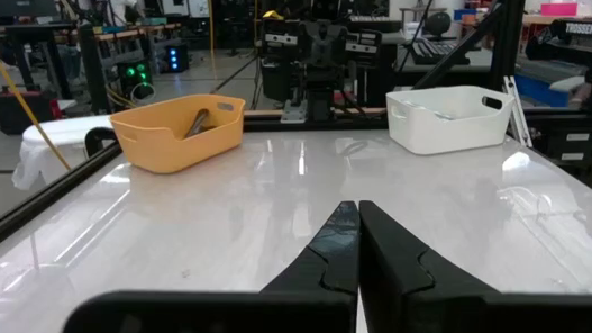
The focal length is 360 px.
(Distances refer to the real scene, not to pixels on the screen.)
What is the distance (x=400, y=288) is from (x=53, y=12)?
3573 mm

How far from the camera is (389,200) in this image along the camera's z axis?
48.3cm

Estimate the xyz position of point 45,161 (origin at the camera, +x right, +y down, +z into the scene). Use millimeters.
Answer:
(-957, -20, 1445)

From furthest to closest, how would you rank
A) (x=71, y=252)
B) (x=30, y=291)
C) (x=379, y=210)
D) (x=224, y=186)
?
(x=224, y=186), (x=71, y=252), (x=30, y=291), (x=379, y=210)

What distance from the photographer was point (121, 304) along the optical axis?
1.46 inches

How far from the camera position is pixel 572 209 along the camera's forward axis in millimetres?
435

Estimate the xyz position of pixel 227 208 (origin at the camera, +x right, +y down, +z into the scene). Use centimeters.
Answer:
(-9.0, 5.6, 49.2)

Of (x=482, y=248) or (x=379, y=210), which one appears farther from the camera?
(x=482, y=248)

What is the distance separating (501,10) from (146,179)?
0.701 meters

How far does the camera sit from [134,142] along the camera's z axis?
22.99 inches

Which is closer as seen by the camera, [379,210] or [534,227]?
[379,210]

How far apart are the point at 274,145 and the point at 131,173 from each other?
0.804 ft

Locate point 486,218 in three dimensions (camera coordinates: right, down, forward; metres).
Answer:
(0.232, 0.064, 0.428)

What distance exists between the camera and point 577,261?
34.9 cm

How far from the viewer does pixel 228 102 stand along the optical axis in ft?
2.359

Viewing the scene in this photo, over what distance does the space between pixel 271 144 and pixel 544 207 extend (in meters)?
0.451

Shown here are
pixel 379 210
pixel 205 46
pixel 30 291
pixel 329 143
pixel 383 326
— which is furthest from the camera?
pixel 205 46

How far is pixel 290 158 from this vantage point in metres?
0.633

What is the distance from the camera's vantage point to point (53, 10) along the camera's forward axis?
2856 mm

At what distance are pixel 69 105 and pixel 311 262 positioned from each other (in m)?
3.496

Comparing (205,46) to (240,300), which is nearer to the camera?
(240,300)

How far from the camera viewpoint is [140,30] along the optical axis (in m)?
3.236

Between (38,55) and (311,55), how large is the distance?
3457mm
